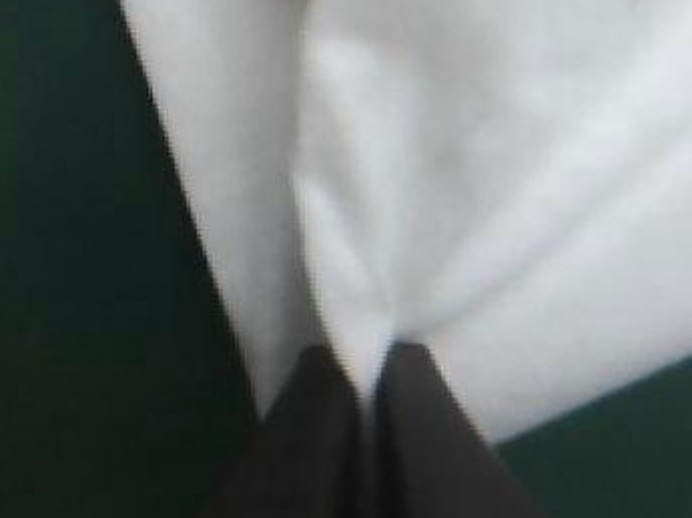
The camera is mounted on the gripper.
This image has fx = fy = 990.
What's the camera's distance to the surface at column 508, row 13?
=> 10.8 centimetres
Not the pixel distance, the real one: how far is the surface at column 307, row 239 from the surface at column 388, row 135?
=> 1.6 centimetres
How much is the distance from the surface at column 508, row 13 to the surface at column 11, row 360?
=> 8.0 centimetres
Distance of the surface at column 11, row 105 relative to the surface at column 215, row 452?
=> 5.5 centimetres
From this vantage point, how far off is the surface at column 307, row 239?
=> 11.8 centimetres
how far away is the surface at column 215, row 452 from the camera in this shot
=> 14.3 centimetres
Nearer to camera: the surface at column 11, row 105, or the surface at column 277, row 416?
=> The surface at column 277, row 416
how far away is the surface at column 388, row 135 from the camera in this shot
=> 11.3 centimetres
